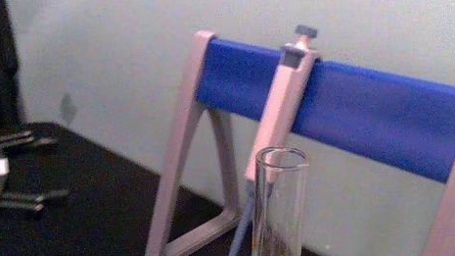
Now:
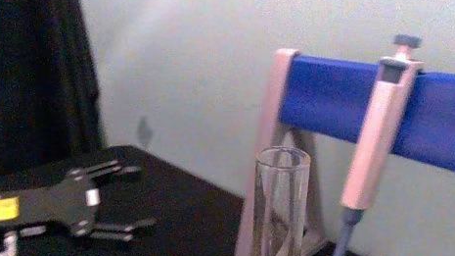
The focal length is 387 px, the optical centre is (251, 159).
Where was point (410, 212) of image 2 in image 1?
[316, 191]
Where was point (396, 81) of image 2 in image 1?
[296, 67]
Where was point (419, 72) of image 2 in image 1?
[316, 60]
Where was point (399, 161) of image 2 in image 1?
[308, 144]
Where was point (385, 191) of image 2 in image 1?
hidden
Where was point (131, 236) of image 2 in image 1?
[41, 206]
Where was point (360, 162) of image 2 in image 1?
[262, 138]
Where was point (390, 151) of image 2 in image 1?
[290, 130]
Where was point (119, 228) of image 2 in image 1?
[29, 198]
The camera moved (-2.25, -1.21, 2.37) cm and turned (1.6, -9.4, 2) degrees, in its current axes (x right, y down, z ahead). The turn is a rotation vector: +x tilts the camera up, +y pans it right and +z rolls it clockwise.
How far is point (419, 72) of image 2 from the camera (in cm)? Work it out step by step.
Match in image 1: (316, 60)
Lens distortion: small
Corrected for the turn = (316, 60) rotated by (-1.6, 9.4, -2) degrees = (380, 64)
Disparity in x = 380 − 419 = -39 px
Pixels from centre = 380 − 251 = 129 px
Depth = (focal length × move right − pixels from centre × move ahead) ÷ disparity = (387 × (-2.25) − 129 × 2.37) ÷ (-39) = (-870.75 − 305.73) ÷ (-39) = -1176.48 ÷ (-39) = 30.2 cm
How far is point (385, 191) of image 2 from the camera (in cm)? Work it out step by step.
Match in image 1: hidden, so can't triangulate
Estimated depth ≈ 46.7 cm
